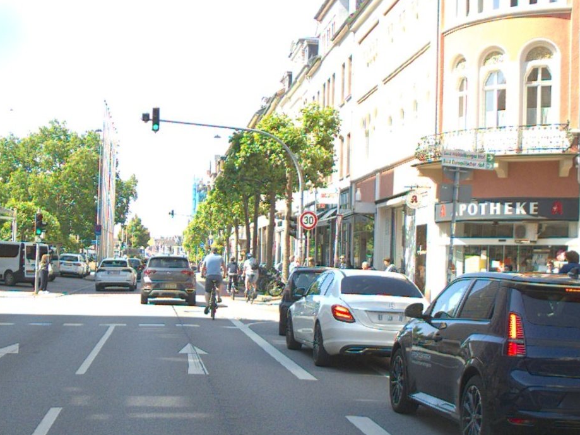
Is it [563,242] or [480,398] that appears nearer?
[480,398]

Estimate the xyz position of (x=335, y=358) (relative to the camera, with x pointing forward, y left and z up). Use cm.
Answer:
(1658, -73, -219)

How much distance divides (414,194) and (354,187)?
50.1 ft

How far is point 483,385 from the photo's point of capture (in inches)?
330

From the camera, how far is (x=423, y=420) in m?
10.4

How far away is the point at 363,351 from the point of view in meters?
14.6

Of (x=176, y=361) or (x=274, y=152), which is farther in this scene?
(x=274, y=152)

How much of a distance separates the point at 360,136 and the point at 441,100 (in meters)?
15.4

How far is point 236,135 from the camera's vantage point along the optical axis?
44387mm

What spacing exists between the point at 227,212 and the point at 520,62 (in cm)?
4305

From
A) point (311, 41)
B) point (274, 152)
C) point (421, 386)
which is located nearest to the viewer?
point (421, 386)

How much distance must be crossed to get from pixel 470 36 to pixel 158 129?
38.1 feet

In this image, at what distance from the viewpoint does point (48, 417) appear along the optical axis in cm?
940

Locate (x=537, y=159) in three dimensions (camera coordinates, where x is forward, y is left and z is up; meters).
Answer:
(35.29, -8.23, 1.84)

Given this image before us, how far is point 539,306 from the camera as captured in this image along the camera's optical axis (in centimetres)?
828

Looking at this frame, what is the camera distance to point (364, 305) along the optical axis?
14750 mm

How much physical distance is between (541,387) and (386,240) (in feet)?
132

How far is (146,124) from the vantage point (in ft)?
123

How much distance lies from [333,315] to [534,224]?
22.5 meters

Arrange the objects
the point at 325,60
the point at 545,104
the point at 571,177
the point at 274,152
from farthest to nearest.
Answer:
the point at 325,60 > the point at 274,152 > the point at 545,104 > the point at 571,177

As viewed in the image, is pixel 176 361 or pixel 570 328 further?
pixel 176 361

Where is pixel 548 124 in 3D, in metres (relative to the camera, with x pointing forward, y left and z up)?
(36.07, -8.77, 3.01)

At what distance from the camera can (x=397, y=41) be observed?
46.3 m
